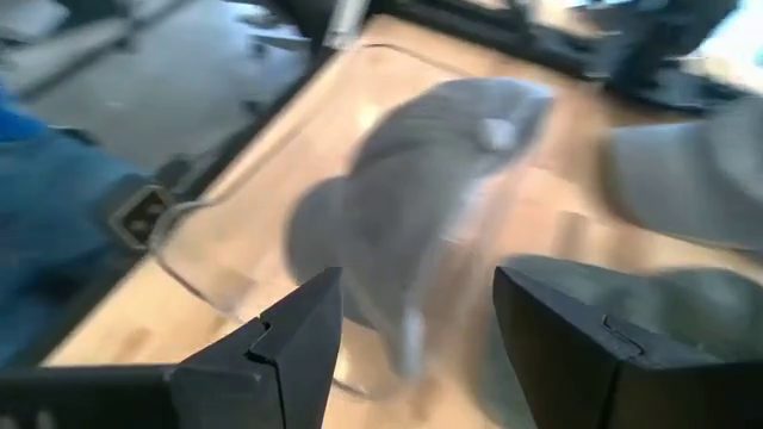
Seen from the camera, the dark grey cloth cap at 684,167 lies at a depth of 38 cm.
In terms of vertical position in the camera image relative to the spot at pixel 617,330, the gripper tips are further up.
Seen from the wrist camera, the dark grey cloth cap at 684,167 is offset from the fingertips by 28 cm to the right.
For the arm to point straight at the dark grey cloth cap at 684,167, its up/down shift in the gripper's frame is 3 cm down.
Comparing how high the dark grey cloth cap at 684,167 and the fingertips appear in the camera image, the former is higher.
